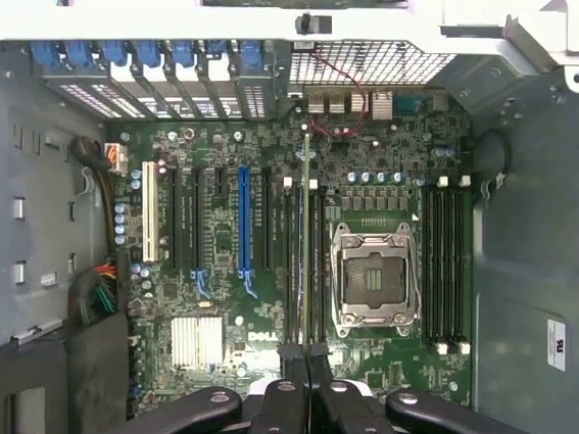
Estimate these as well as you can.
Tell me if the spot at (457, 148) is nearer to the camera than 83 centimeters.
yes

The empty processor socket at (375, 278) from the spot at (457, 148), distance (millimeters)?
140

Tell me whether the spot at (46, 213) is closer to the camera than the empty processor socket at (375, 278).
yes

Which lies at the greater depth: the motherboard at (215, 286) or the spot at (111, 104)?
motherboard at (215, 286)

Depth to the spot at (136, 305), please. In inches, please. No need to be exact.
14

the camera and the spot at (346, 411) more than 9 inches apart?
no

